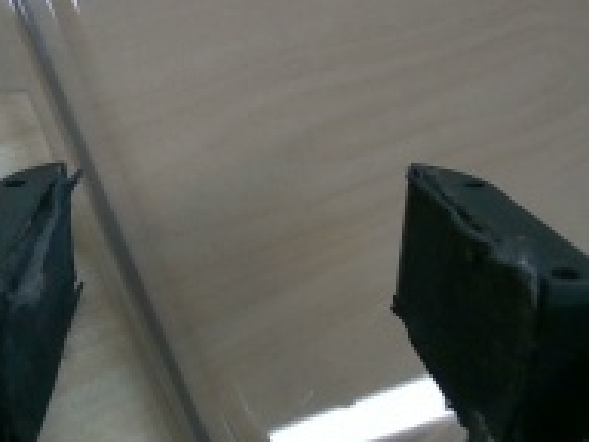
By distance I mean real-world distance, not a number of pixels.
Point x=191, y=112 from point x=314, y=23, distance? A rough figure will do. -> Point x=191, y=112 and point x=314, y=23 are 2 in apart.
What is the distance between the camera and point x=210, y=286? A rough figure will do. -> The z-distance from the camera to point x=210, y=286 is 5 in.
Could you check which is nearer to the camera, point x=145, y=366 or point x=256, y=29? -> In the comparison between point x=145, y=366 and point x=256, y=29, the closer to the camera is point x=145, y=366.
